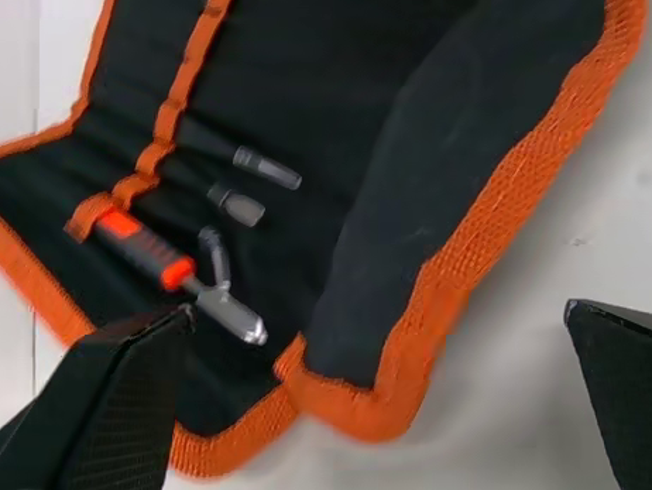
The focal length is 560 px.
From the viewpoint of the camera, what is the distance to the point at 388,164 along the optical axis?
0.14 meters

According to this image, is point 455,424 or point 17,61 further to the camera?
point 17,61

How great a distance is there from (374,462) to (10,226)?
0.432 ft

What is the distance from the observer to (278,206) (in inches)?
6.20

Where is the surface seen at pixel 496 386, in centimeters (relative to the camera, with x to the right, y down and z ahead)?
(3.7, 3.1, 11.9)

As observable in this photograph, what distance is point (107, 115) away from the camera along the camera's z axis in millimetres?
215

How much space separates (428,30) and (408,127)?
31 millimetres

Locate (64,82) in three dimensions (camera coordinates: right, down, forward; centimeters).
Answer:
(-12.0, -7.4, 25.7)

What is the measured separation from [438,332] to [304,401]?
4.1 centimetres

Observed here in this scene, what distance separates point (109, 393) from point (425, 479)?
8.3cm

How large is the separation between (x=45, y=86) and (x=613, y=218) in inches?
10.02

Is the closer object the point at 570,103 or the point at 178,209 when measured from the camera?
the point at 570,103

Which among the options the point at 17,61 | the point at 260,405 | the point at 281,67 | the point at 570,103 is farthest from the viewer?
the point at 17,61

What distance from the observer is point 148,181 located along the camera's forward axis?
0.19m

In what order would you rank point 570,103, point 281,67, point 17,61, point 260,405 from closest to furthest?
point 570,103 → point 260,405 → point 281,67 → point 17,61

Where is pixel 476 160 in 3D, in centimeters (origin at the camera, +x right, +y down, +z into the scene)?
(3.2, -1.8, 11.7)

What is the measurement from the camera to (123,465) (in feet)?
0.23

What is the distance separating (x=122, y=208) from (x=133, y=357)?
118mm

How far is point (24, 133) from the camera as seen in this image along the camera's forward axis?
0.27 metres

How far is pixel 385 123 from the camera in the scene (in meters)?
0.14

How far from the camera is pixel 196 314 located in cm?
15.5

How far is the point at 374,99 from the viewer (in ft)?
0.49

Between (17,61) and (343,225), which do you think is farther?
(17,61)
